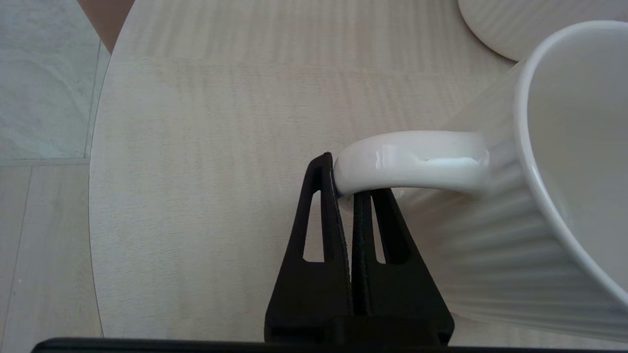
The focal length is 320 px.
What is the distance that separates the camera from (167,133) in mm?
158

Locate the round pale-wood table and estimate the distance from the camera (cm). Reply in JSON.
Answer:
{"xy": [196, 147], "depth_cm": 15.8}

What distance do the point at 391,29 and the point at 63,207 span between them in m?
0.962

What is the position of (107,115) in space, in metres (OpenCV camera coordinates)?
(-0.102, -0.031, 0.155)

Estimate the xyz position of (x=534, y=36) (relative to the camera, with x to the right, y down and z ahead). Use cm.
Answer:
(13.6, -8.9, 19.7)

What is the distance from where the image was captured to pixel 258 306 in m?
0.140

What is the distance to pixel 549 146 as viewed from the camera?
0.466 ft

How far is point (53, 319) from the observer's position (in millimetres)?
753

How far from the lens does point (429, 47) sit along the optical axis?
20.7cm

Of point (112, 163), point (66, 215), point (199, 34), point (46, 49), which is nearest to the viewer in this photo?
point (112, 163)

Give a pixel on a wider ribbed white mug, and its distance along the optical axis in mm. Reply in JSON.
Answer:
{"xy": [564, 171], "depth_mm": 150}

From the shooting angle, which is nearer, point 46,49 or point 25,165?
point 25,165

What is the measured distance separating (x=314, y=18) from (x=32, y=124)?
1049mm

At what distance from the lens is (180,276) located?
5.45 inches

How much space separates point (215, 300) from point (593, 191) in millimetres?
179

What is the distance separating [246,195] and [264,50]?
88mm

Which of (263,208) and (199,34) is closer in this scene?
(263,208)

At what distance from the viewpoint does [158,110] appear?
161 mm

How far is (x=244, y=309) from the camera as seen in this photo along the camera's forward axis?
0.456 feet
